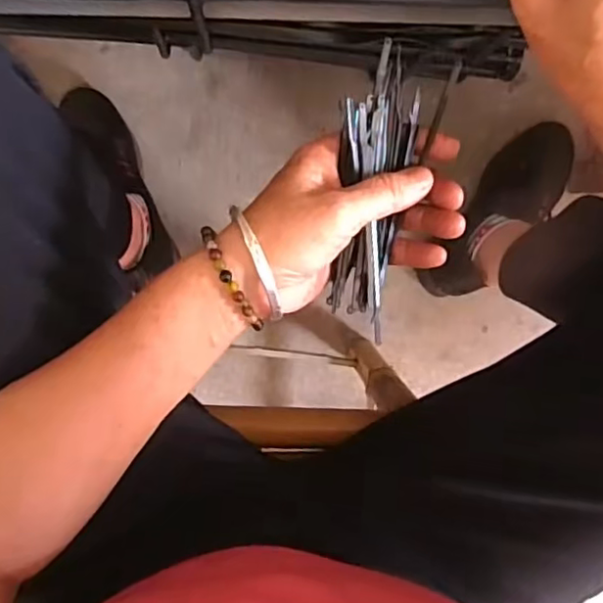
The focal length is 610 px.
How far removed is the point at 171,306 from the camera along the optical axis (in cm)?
30.0

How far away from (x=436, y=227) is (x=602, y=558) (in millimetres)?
263

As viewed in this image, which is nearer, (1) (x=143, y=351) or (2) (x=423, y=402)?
(1) (x=143, y=351)

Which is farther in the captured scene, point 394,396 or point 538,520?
point 394,396

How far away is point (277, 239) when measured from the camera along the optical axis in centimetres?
29.1

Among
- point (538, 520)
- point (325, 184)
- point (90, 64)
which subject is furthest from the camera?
point (90, 64)

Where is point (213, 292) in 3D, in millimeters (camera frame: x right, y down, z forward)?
(-43, -5, 301)

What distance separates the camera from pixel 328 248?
299 millimetres

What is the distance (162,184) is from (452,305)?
1.332ft

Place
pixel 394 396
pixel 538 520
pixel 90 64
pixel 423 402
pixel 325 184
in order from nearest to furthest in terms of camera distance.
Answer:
pixel 325 184
pixel 538 520
pixel 423 402
pixel 394 396
pixel 90 64

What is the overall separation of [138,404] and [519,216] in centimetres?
57.4

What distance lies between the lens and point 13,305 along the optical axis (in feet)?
1.048

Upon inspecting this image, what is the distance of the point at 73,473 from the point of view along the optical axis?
0.305 m

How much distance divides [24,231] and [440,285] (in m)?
0.564

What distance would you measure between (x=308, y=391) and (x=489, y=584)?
0.429 m

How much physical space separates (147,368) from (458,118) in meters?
0.591

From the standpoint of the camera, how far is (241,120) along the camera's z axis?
76.0 centimetres

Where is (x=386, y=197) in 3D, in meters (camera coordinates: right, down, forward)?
(0.042, -0.052, 0.304)

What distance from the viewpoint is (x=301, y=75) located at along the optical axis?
0.752m

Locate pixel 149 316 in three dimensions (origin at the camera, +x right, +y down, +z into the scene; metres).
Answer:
(-0.075, 0.007, 0.301)

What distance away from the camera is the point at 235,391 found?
31.89 inches

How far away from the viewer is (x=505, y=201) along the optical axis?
75.4 centimetres

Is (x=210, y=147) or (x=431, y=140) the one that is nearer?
(x=431, y=140)
